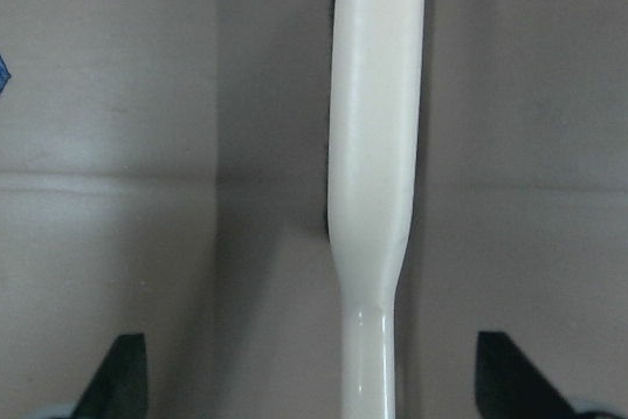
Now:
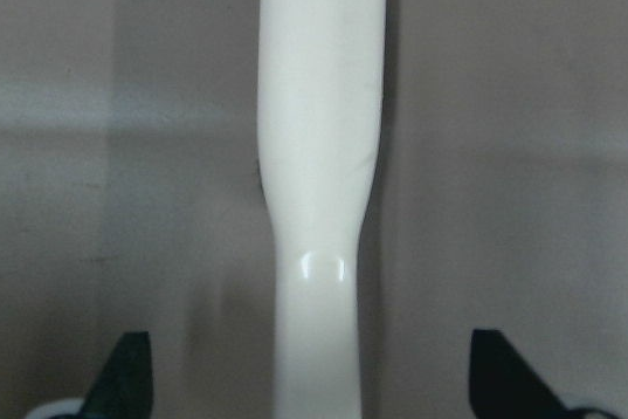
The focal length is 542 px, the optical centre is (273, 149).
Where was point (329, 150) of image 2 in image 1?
[377, 232]
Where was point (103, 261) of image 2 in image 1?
[216, 279]
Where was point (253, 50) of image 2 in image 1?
[317, 127]
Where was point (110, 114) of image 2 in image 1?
[216, 177]
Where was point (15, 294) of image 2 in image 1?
[159, 302]
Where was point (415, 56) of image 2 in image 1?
[441, 126]
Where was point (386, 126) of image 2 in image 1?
[417, 180]
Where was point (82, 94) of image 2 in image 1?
[195, 163]
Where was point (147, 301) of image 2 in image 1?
[248, 305]
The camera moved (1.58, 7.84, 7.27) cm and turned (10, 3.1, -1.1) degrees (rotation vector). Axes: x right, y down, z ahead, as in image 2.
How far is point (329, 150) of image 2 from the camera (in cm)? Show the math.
In image 1: (377, 232)
Lens distortion: small
Corrected for the turn = (377, 232) rotated by (-10, -3.1, 1.1) degrees = (348, 333)
Parallax in y = 333 − 150 = 183 px
Pixels from centre = 333 − 149 = 184 px
Depth = (focal length × move down − pixels from centre × move ahead) ÷ parallax = (542 × 7.84 − 184 × 7.27) ÷ 183 = (4249.28 − 1337.68) ÷ 183 = 2911.6 ÷ 183 = 15.9 cm
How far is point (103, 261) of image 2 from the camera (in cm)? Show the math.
In image 1: (216, 279)
Lens distortion: small
Corrected for the turn = (216, 279) rotated by (-10, -3.1, 1.1) degrees = (178, 384)
Parallax in y = 384 − 261 = 123 px
Pixels from centre = 384 − 149 = 235 px
Depth = (focal length × move down − pixels from centre × move ahead) ÷ parallax = (542 × 7.84 − 235 × 7.27) ÷ 123 = (4249.28 − 1708.45) ÷ 123 = 2540.83 ÷ 123 = 20.7 cm
